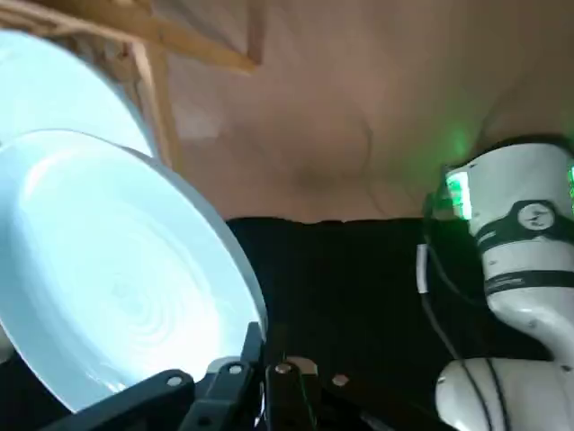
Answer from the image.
For the surface at x=69, y=22 versus the surface at x=197, y=225, closer to the camera is the surface at x=197, y=225.
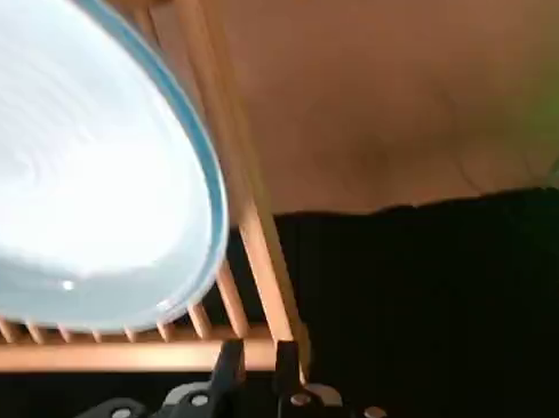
For the surface at x=168, y=85 versus the surface at x=377, y=175, closer to the camera is the surface at x=168, y=85.
